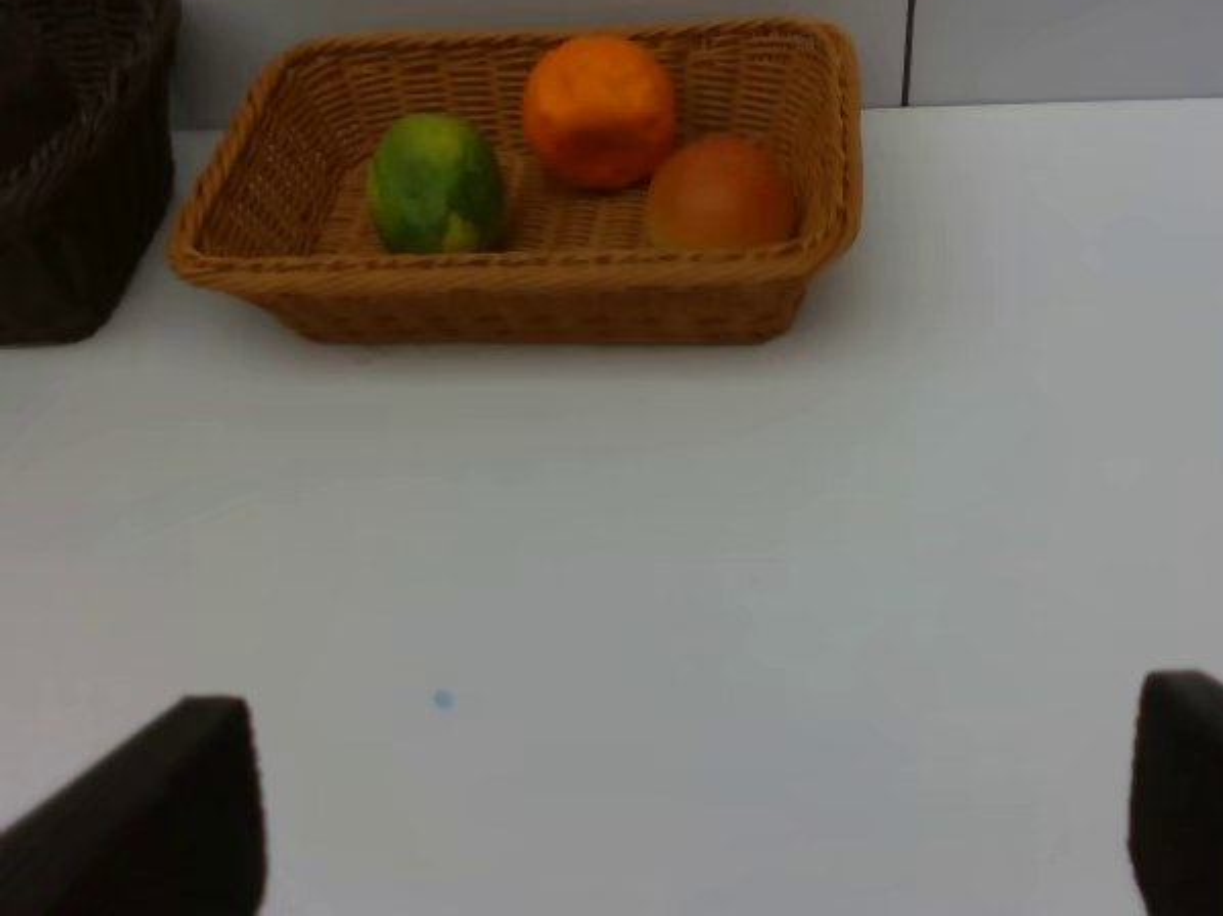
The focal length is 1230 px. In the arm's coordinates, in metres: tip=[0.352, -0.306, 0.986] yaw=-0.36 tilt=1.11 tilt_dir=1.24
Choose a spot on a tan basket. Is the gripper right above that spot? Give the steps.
Tan basket: pixel (512, 287)
Spot straight below the gripper: below the image
Gap right in the image ~ -0.074 m
Gap up in the image ~ 0.310 m
Image right, in the arm's axes = (cos(yaw), sin(yaw)) = (cos(-0.36), sin(-0.36)) = (0.936, -0.352)
Image up, in the arm's axes = (-sin(yaw), cos(yaw)) = (0.352, 0.936)
Move = gap right * image right + gap up * image up = -0.074 * (0.936, -0.352) + 0.310 * (0.352, 0.936) = (0.040, 0.316) m
New position = tip + move = (0.352, -0.306) + (0.040, 0.316) = (0.392, 0.010) m
Length of the move = sqrt(0.040**2 + 0.316**2) = 0.319 m
Lined up (within 0.02 m)? 0.319 >= 0.02, so no
